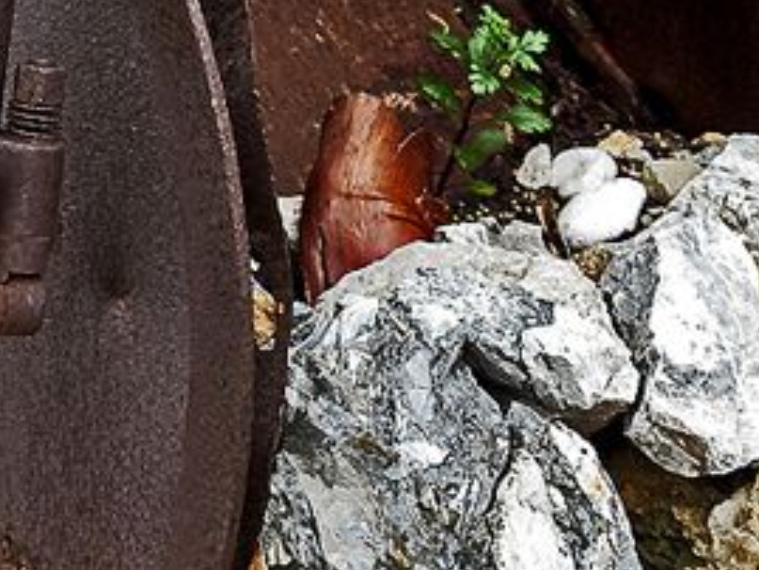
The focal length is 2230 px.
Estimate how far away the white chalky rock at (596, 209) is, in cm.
240.6
